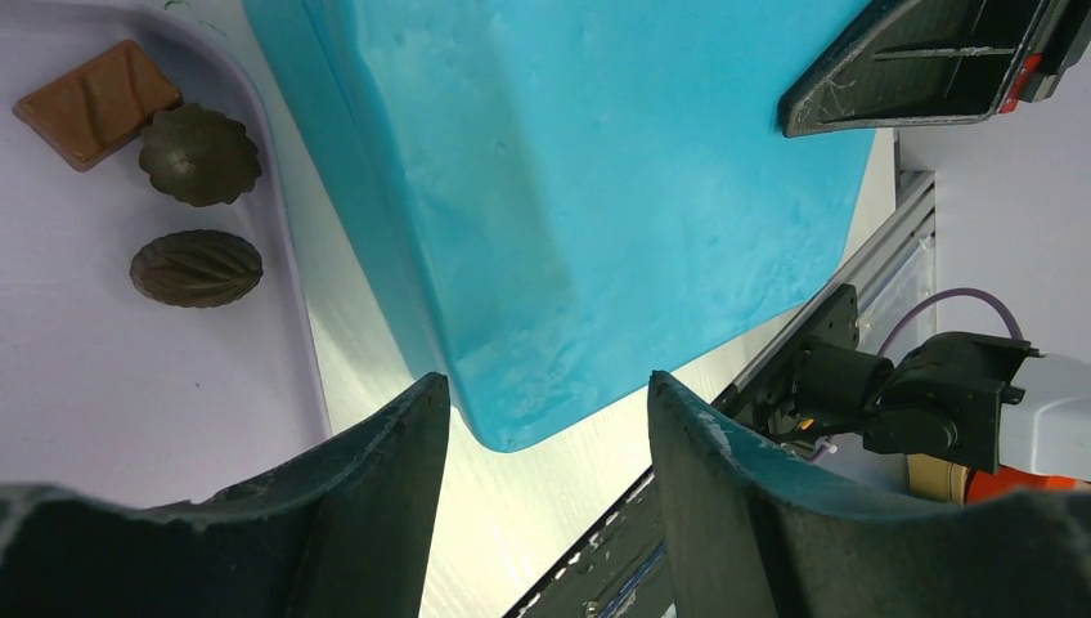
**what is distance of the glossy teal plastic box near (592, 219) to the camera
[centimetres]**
Maybe 15.9 cm.

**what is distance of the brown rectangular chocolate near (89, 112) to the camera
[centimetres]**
Maybe 14.7 cm.

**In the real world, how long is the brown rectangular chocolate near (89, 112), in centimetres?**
Around 3.3 cm long.

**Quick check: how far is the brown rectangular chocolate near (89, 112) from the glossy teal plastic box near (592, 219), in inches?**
5.5 in

